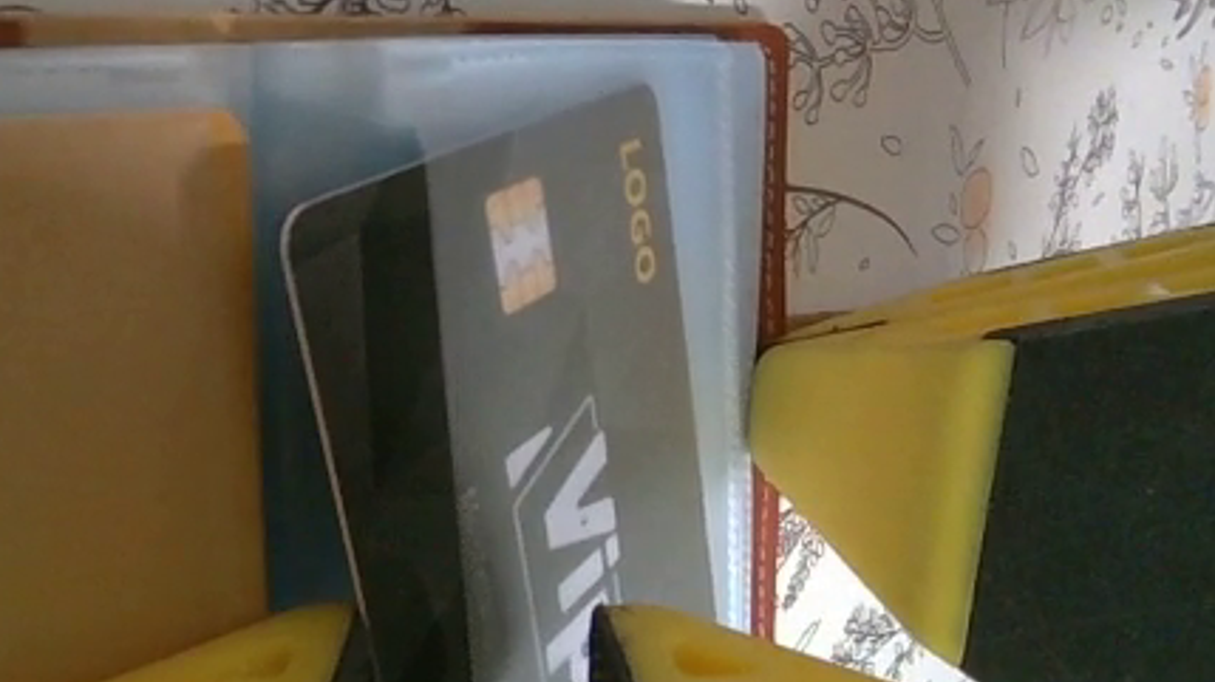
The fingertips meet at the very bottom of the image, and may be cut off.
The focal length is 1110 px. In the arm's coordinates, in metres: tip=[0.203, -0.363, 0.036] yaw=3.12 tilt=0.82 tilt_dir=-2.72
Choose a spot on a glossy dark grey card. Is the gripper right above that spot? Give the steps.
Glossy dark grey card: at (542, 391)
Spot straight below the gripper: (465, 643)
Gap right in the picture ≈ 0.012 m
Gap up in the picture ≈ 0.019 m
Picture right, in the arm's axes = (cos(yaw), sin(yaw)) = (cos(3.12), sin(3.12)) = (-1.000, 0.022)
Picture up, in the arm's axes = (-sin(yaw), cos(yaw)) = (-0.022, -1.000)
Move = gap right × picture right + gap up × picture up = 0.012 × (-1.000, 0.022) + 0.019 × (-0.022, -1.000) = (-0.012, -0.019) m
Goal = tip + move = (0.203, -0.363) + (-0.012, -0.019) = (0.191, -0.382) m
Length of the move = √((-0.012)² + (-0.019)²) = 0.022 m
Lined up (within 0.02 m)? 0.022 ≥ 0.02, so no
